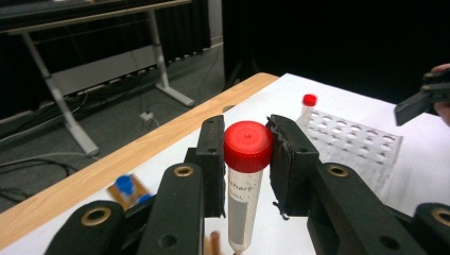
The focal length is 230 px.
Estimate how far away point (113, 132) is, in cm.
152.5
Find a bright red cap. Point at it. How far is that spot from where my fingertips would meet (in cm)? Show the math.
Where the fingertips would meet: pixel (246, 141), depth ≈ 11.2 cm
Bright red cap: pixel (247, 140), depth ≈ 9.0 cm
Forward = object depth - fingertip depth = 9.0 - 11.2 = -2.2 cm
Right of the fingertips ≈ -0.1 cm
Down from the fingertips ≈ -0.1 cm
Straight-line distance = √(forward² + right² + down²) = √((-2.2)² + (-0.1)² + (-0.1)²) = 2.2 cm
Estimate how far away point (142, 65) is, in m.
1.749
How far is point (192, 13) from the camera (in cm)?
233.0
